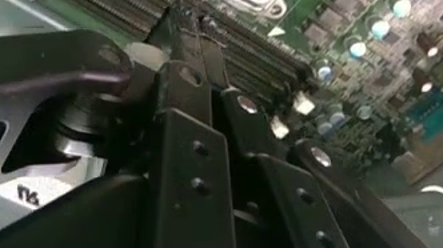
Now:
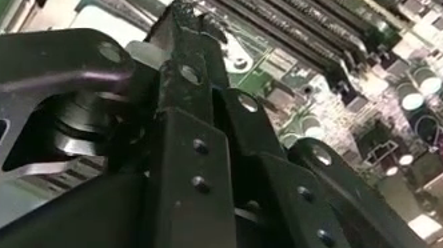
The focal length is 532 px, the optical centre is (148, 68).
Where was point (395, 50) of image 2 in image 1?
out of view
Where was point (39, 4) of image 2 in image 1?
out of view
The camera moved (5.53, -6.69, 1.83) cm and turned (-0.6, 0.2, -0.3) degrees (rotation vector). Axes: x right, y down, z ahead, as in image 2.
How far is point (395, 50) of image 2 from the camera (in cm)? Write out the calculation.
Same point in image 1: out of view, so can't triangulate
Depth ≈ 19.4 cm
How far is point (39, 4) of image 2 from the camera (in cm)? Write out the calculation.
Same point in image 1: out of view, so can't triangulate
Depth ≈ 19.8 cm
